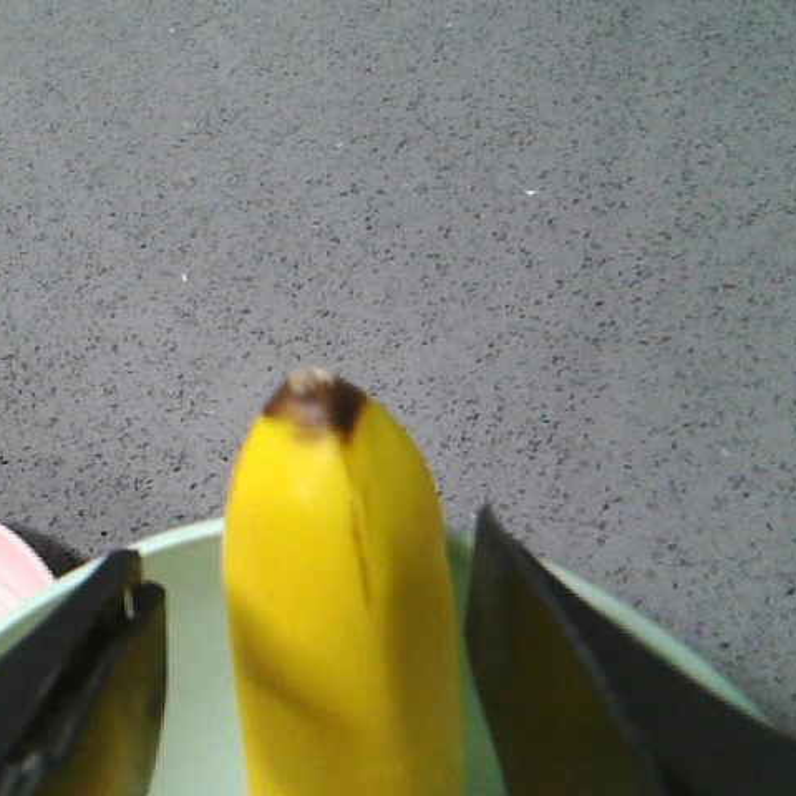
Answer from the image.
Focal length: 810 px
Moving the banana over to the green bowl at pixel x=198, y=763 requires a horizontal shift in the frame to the left.
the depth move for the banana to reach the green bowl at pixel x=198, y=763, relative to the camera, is farther
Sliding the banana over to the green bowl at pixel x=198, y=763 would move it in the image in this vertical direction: down.
